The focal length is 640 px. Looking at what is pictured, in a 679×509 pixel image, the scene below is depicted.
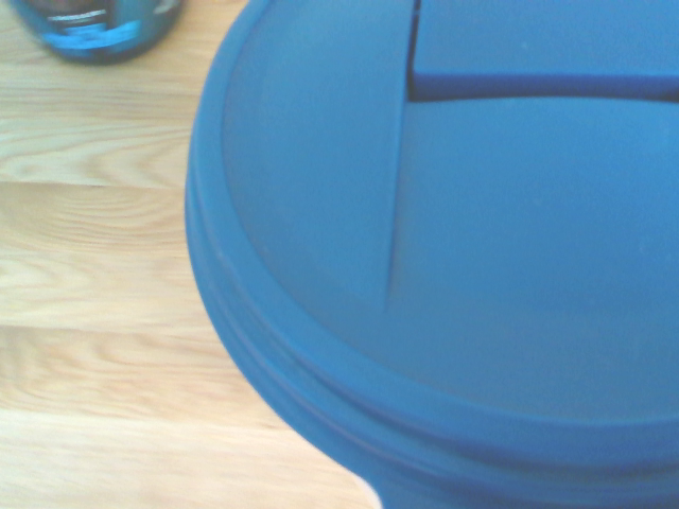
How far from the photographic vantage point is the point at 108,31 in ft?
1.50

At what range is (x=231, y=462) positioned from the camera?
0.35m

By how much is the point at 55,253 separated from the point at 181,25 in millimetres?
196

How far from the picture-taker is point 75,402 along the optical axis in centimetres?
37.2

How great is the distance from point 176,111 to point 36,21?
11.7 cm

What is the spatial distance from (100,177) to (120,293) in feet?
0.29

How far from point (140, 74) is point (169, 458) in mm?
273

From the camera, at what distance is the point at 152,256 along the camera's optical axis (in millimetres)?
409

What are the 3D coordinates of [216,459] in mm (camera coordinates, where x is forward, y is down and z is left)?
(354, 116, 68)

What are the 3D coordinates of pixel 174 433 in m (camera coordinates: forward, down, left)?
(0.361, 0.103, 0.093)

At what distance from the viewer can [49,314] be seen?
1.297 feet

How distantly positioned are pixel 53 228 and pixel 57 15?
0.15 meters

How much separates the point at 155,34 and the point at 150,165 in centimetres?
10.8

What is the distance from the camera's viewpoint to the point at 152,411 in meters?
0.37

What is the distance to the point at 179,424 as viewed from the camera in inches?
14.30

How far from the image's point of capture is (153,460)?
356 millimetres

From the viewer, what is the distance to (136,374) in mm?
377

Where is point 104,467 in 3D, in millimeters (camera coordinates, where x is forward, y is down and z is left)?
(356, 120, 129)
